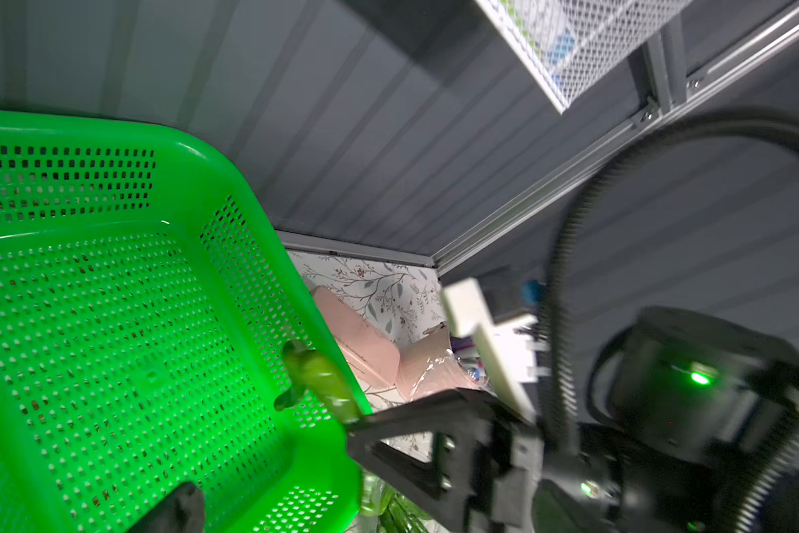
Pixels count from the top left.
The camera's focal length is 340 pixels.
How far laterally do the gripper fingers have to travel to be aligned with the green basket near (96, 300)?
0.243 meters left.
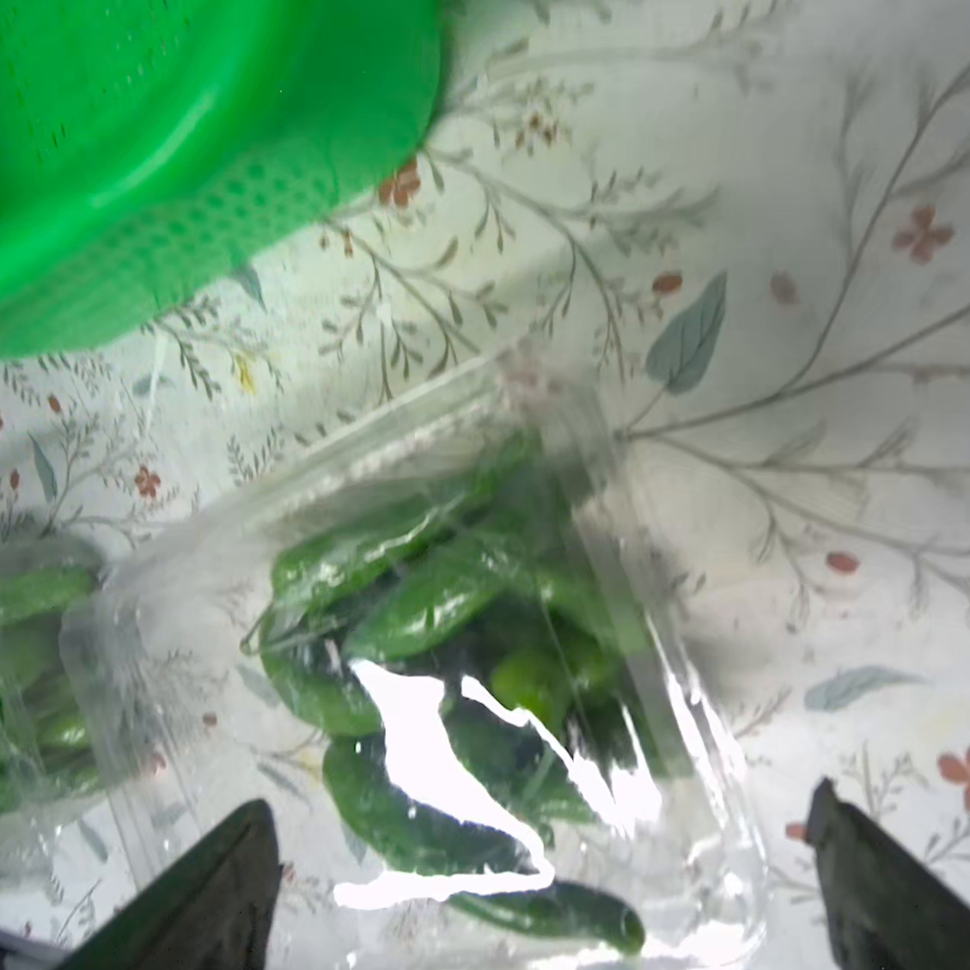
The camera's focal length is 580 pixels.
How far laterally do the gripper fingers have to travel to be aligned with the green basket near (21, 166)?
0.228 meters left.
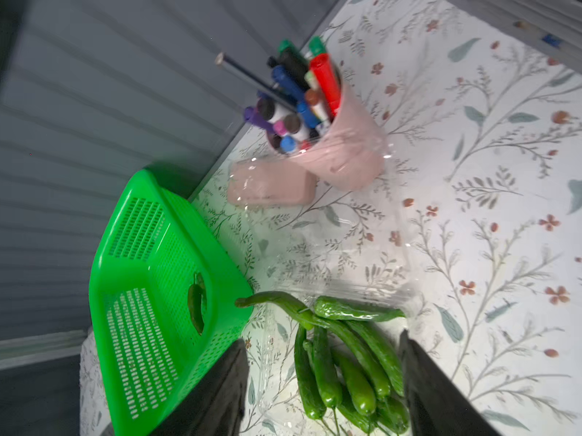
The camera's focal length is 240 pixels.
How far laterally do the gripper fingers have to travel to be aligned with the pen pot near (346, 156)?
0.017 meters right.
